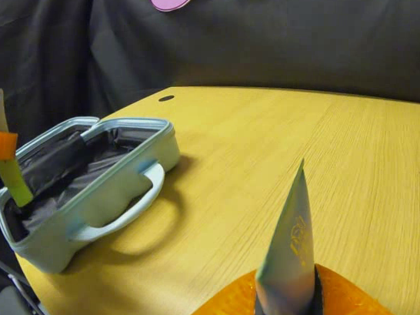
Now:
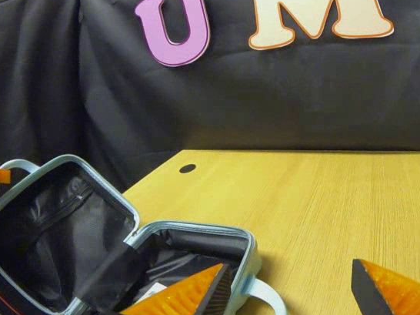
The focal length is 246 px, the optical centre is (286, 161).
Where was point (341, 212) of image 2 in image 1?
[277, 132]
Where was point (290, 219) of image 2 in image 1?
[227, 133]
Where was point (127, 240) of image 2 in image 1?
[81, 133]
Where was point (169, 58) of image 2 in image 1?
[164, 4]
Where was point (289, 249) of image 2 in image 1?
[212, 154]
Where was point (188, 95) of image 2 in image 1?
[177, 35]
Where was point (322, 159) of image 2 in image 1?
[286, 95]
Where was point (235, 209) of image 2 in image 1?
[186, 126]
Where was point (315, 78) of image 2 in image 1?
[285, 19]
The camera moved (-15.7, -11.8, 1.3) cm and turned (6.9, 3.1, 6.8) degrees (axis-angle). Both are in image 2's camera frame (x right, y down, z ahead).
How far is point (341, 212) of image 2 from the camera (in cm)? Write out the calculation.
In image 1: (277, 132)
Lens distortion: too large to triangulate
Estimated depth ≈ 47.0 cm
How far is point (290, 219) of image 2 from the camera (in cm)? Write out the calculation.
In image 1: (227, 133)
Lens distortion: too large to triangulate
Estimated depth ≈ 47.1 cm
